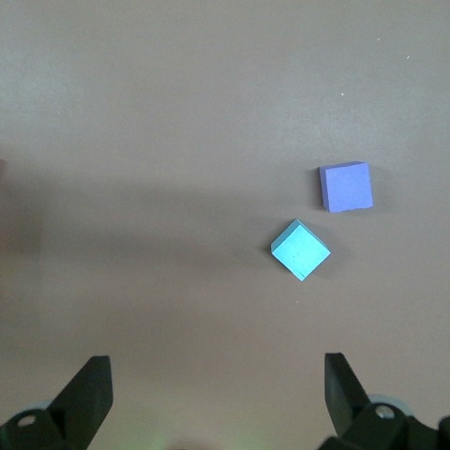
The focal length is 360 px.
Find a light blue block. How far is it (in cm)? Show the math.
Position in the image: (298, 247)
Edge pixels: (282, 233), (317, 266)
Apparent size = sqrt((317 - 282)**2 + (266 - 233)**2) = 48 px
Actual size ~ 6.8 cm
Depth = focal length * actual size / apparent size = 360 * 6.8 / 48 = 51.0 cm
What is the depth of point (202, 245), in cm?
58.3
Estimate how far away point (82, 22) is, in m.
0.532
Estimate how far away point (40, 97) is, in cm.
55.6
